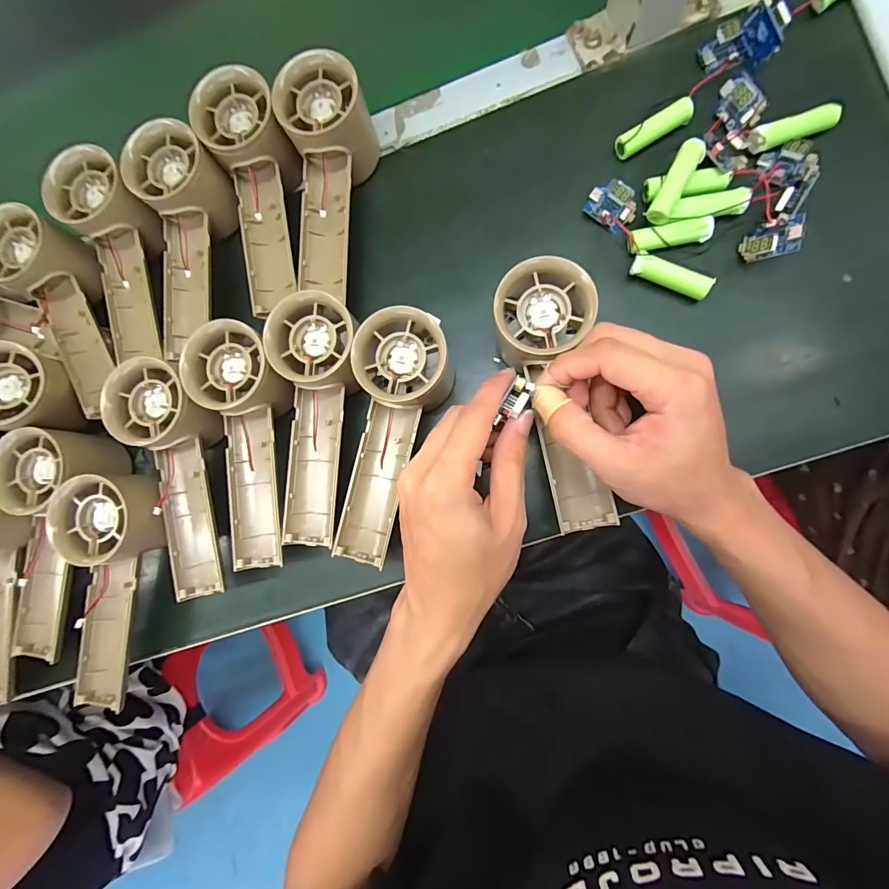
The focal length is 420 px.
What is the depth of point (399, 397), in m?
0.245
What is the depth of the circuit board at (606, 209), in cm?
27.9
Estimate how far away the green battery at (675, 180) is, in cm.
26.6
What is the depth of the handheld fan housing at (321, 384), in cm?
26.2
